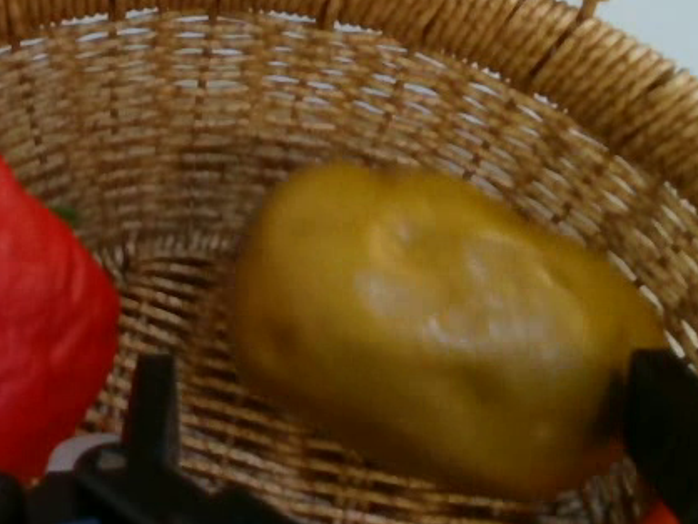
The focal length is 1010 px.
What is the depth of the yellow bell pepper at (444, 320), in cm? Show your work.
Physical span ≈ 5.9 cm
Edge pixels: (370, 457), (506, 206)
Apparent span = √((506 − 370)² + (457 − 206)²) = 285 px
Distance from the camera = focal length × physical span ÷ apparent span = 1010 × 5.9 ÷ 285 = 20.9 cm
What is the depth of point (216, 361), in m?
0.25
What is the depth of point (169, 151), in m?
0.26
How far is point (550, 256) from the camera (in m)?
0.20
